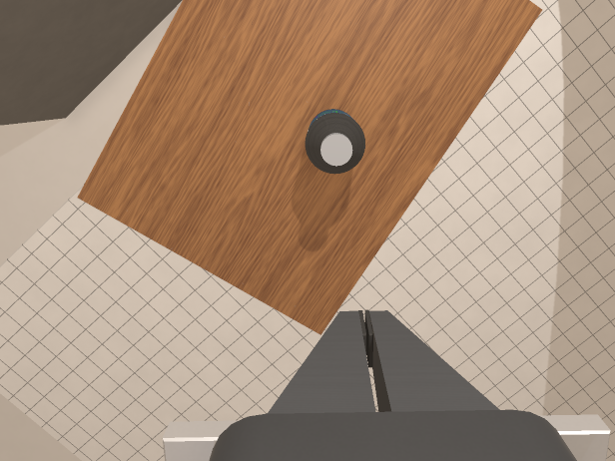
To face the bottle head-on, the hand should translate 5 mm to the left and 29 mm up.
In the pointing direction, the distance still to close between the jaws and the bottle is 284 mm.
